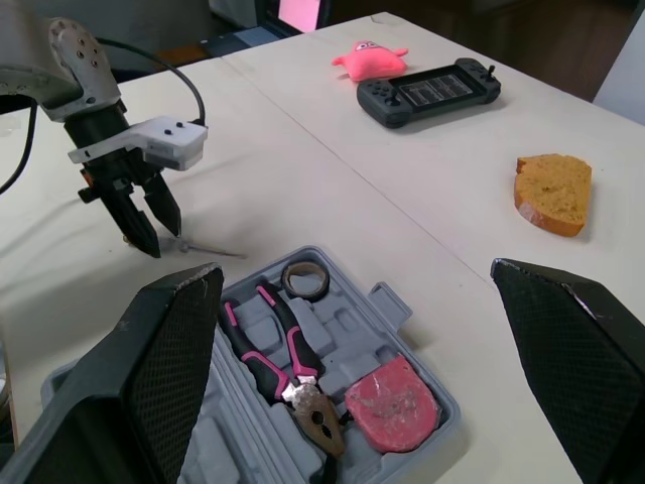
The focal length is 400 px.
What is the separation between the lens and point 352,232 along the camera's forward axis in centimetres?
42.3

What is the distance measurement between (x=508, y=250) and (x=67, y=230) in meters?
0.460

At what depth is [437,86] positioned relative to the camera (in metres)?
0.596

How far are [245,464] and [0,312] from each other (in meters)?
0.270

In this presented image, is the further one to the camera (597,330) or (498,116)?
(498,116)

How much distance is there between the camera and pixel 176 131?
12.52 inches

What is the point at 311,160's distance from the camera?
51.0 centimetres

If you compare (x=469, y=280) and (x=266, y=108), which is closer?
(x=469, y=280)

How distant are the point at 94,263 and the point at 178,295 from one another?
14.01 inches

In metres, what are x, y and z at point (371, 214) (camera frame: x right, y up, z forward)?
(0.051, 0.031, 0.447)

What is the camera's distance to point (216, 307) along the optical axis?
9.6 cm

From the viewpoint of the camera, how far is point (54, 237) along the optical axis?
39.6cm

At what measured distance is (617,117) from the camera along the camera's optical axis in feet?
2.068

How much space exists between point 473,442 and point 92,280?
13.61 inches

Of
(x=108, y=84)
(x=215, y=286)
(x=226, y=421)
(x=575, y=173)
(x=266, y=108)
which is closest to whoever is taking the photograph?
(x=215, y=286)

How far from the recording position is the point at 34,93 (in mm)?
275

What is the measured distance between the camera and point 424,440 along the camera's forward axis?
26.9 cm

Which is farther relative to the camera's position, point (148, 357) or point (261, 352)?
point (261, 352)

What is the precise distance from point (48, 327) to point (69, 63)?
21.5cm

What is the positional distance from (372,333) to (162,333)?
0.890ft

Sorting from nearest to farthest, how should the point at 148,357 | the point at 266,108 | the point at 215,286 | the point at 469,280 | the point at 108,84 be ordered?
1. the point at 148,357
2. the point at 215,286
3. the point at 108,84
4. the point at 469,280
5. the point at 266,108

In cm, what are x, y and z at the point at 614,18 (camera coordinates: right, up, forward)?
(53.7, 41.6, 73.4)

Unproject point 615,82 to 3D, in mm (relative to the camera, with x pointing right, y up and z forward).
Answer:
(473, 261, 642)
